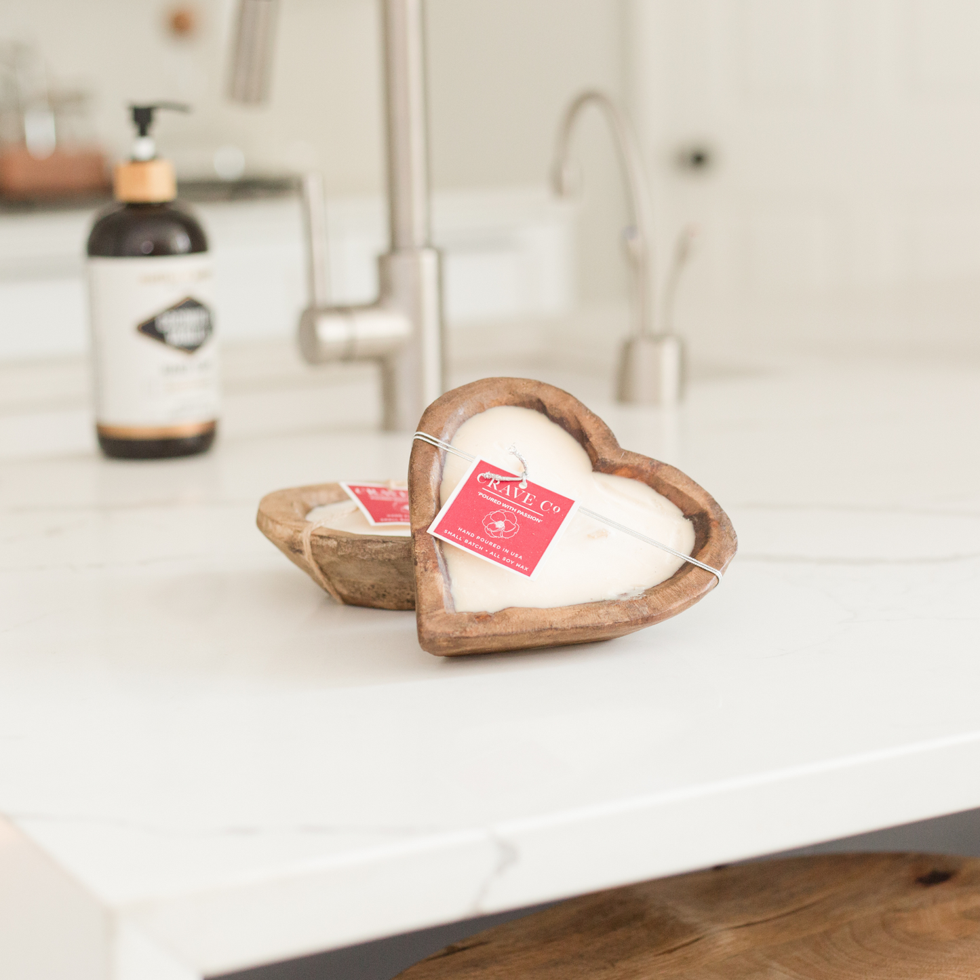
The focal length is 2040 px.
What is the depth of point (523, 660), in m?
0.890
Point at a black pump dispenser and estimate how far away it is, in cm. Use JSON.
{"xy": [152, 310], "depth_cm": 130.7}
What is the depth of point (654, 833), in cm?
75.5
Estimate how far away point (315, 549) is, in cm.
95.0
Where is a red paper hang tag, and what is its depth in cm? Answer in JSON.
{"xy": [503, 519], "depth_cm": 89.5}
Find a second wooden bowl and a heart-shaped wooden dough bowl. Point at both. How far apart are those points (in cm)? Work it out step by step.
Second wooden bowl: pixel (338, 550), depth ≈ 94.6 cm
Heart-shaped wooden dough bowl: pixel (559, 618), depth ≈ 86.7 cm
Offset across the image ≈ 10.3 cm
Depth offset = 94.6 - 86.7 = 7.9 cm
Total distance = sqrt(offset across the image^2 + depth offset^2) = sqrt(10.3^2 + 7.9^2) = 13.0 cm
